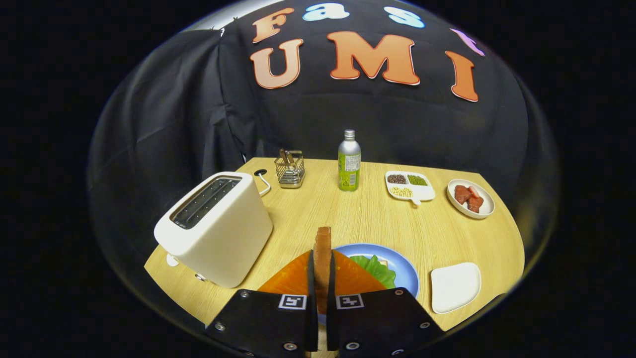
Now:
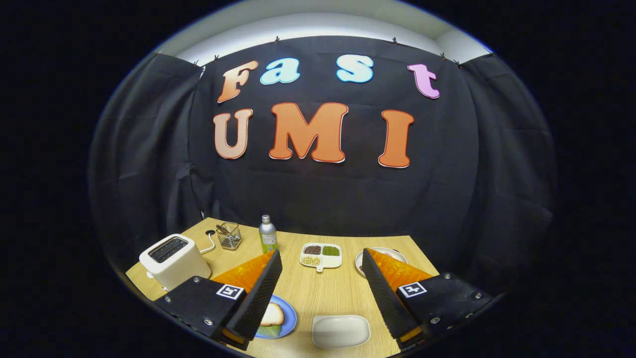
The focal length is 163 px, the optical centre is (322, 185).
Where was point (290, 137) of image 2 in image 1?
[355, 59]
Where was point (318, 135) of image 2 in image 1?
[388, 59]
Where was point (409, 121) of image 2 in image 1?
[470, 64]
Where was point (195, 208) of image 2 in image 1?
[234, 152]
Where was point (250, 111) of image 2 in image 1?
[300, 40]
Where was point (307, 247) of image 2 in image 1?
[390, 176]
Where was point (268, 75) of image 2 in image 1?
[311, 14]
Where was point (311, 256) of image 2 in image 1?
[398, 186]
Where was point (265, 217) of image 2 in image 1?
[349, 131]
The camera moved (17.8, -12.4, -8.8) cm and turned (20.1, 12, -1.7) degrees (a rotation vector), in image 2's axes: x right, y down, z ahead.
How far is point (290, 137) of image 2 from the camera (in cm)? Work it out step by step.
In image 1: (355, 59)
Lens distortion: too large to triangulate
Depth by eye: about 71.1 cm
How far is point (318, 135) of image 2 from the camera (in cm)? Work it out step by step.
In image 1: (388, 59)
Lens distortion: too large to triangulate
Depth by eye: about 69.0 cm
